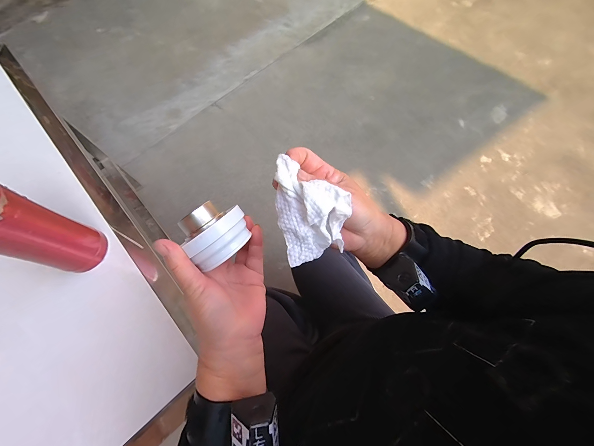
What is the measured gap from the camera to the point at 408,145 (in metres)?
1.11

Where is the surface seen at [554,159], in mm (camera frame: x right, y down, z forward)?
(1058, -261, 1058)

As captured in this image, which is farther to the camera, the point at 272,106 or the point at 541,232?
the point at 272,106

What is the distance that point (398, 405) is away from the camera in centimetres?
19.7

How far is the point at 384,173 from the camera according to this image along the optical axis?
1.07 m

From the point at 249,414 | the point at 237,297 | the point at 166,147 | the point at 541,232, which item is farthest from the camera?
the point at 166,147

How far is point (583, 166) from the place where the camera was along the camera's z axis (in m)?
1.02

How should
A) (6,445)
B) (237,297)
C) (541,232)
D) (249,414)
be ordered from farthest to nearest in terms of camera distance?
(541,232), (6,445), (237,297), (249,414)

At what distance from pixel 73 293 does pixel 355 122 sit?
1109mm

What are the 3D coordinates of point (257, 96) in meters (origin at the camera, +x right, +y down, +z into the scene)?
(-0.187, -0.598, 1.221)

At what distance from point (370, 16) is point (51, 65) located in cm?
176.3

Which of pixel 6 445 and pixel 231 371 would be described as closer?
pixel 231 371

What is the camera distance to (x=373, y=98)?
3.944ft

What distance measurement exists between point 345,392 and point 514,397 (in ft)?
0.41

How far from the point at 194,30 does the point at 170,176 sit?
89.8 cm

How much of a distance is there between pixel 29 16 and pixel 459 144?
2.40 meters

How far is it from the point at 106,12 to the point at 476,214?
7.257ft

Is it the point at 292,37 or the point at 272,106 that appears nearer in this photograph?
the point at 272,106

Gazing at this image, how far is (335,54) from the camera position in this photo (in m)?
1.31

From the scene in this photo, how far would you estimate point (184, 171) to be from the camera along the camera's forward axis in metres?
1.10

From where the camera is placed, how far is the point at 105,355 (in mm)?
351

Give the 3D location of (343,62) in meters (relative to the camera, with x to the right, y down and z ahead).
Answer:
(0.239, -0.813, 1.306)

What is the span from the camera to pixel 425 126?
110.9cm
